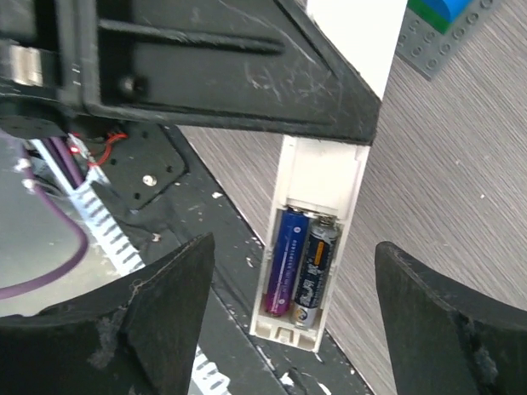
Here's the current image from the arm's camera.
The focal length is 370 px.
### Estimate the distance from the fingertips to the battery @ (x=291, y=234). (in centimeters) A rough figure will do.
2cm

